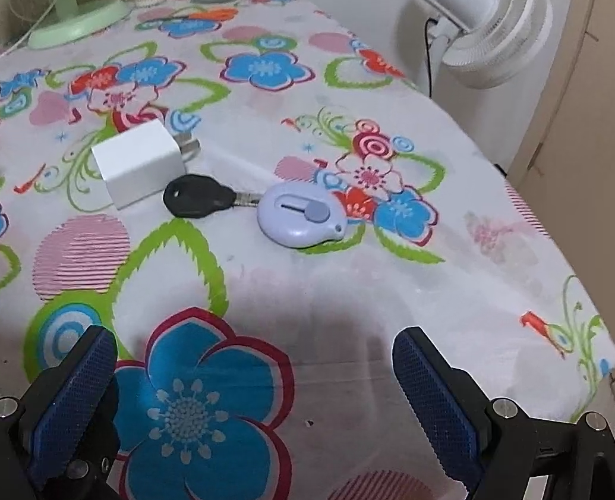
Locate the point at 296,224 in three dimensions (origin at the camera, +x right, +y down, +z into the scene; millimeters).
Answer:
(-5, -12, 173)

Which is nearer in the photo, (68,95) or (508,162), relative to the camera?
(68,95)

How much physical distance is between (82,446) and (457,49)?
2.479 ft

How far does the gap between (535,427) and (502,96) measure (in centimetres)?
114.4

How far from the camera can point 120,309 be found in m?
0.148

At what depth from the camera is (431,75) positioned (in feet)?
2.112

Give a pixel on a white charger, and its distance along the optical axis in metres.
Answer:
[138, 165], 0.172 metres

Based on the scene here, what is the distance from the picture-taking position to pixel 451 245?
7.16 inches

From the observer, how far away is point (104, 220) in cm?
17.8

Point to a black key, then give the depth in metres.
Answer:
(198, 195), 0.188 metres

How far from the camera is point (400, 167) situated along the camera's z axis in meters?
0.218

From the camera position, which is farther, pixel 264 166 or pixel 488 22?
pixel 488 22

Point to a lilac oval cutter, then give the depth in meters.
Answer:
(302, 216), 0.176 meters

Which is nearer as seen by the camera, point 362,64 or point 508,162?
point 362,64

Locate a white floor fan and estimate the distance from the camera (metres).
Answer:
(489, 19), 0.511 metres

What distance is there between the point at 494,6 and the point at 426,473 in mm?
711

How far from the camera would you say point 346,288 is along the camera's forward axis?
0.538 feet

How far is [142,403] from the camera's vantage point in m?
0.124

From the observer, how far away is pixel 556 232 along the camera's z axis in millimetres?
1058

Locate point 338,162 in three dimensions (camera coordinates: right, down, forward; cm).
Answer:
(1.9, -5.3, 21.8)

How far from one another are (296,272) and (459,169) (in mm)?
135
